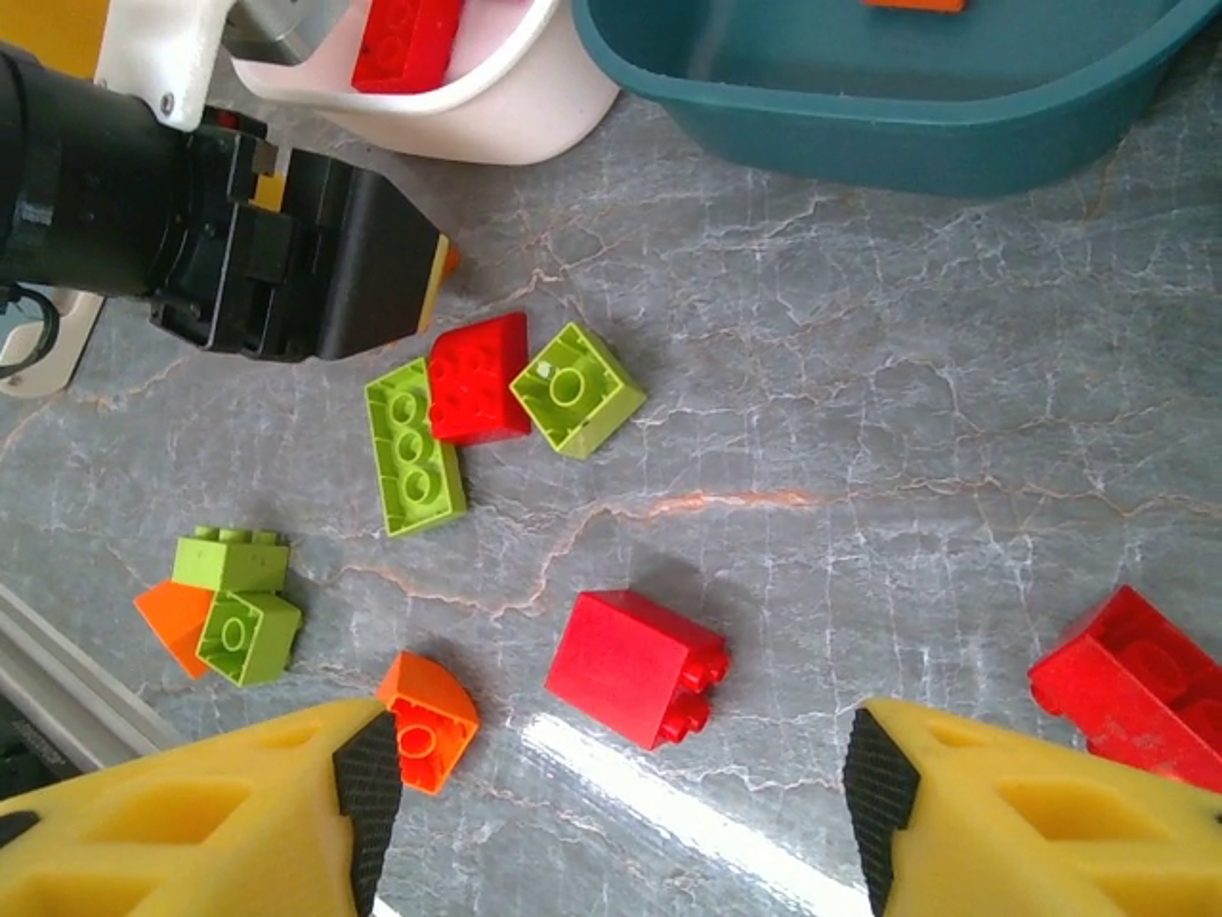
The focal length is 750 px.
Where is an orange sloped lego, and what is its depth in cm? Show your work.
Location: (426, 698)
Edge pixels: (379, 698), (464, 749)
Apparent size = √((464 − 379)² + (749 − 698)²) = 99 px
Physical size ≈ 3.5 cm
Distance from the camera = focal length × physical size ÷ apparent size = 750 × 3.5 ÷ 99 = 26.5 cm
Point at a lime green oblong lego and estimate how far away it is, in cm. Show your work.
Location: (575, 390)
Edge pixels: (538, 355), (614, 431)
Apparent size = √((614 − 538)² + (431 − 355)²) = 107 px
Physical size ≈ 3.6 cm
Distance from the camera = focal length × physical size ÷ apparent size = 750 × 3.6 ÷ 107 = 25.2 cm
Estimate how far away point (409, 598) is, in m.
0.291
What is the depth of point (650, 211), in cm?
26.8
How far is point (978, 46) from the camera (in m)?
0.221
